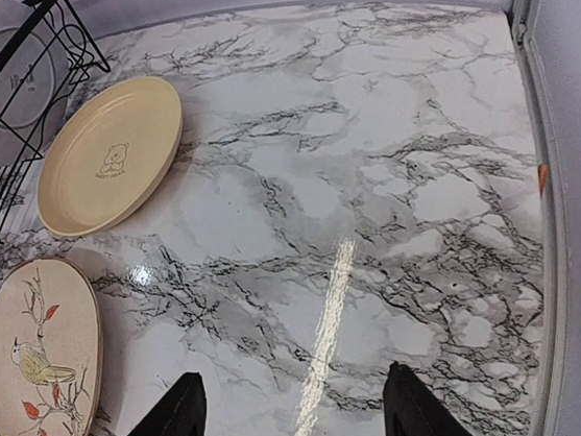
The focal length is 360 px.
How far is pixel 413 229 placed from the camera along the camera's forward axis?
0.811 ft

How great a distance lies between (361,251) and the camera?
251mm

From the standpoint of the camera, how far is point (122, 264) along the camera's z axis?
0.297m

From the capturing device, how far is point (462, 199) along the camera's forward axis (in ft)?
0.810

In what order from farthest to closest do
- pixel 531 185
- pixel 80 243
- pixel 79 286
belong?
1. pixel 80 243
2. pixel 79 286
3. pixel 531 185

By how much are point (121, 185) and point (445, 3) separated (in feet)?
1.383

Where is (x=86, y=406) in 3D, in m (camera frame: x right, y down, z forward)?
(-0.163, 0.152, 0.229)

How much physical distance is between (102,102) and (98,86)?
3.72 inches

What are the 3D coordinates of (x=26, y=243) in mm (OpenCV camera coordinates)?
(-312, 33, 346)

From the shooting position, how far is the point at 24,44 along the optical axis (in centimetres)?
32.0

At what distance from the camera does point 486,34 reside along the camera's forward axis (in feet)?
1.018

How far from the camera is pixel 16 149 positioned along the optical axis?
0.341 metres

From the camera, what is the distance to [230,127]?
333 mm

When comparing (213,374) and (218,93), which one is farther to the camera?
(218,93)

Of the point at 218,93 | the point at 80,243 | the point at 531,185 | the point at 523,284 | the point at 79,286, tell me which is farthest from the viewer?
the point at 218,93

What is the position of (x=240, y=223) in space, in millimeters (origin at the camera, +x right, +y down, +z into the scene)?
(-40, 5, 284)

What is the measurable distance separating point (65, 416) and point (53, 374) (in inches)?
1.58

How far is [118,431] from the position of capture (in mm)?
231

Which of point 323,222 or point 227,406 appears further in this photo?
point 323,222

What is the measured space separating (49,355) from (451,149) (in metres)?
0.393

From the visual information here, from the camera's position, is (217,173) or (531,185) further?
(217,173)

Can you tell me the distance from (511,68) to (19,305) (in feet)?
1.814

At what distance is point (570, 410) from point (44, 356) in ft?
1.366
